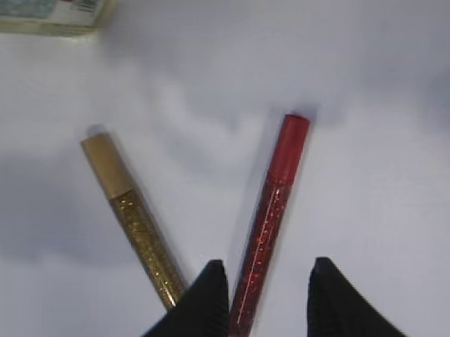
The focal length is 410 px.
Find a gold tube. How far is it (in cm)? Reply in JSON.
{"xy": [134, 218], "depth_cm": 21.6}
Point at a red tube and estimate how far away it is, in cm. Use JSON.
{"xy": [270, 222], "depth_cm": 20.4}
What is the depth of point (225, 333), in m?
0.110
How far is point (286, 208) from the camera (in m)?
0.214
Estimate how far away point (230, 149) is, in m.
0.210
